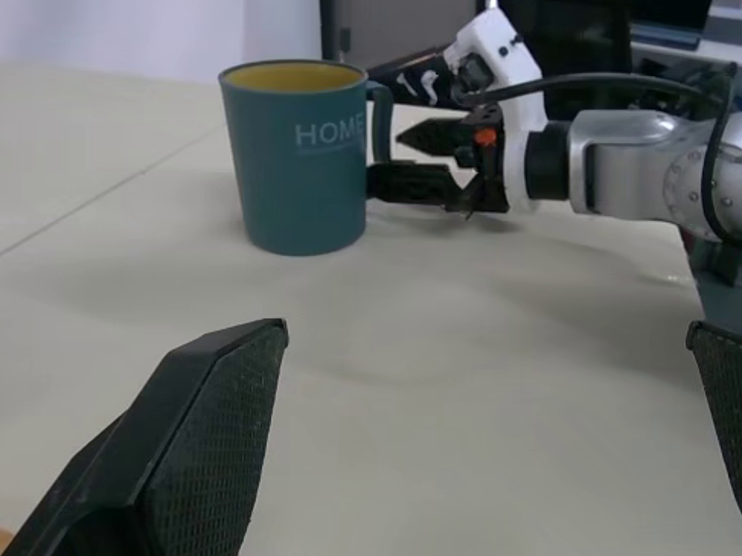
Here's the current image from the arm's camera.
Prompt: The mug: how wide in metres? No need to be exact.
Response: Best guess: 0.07 metres.

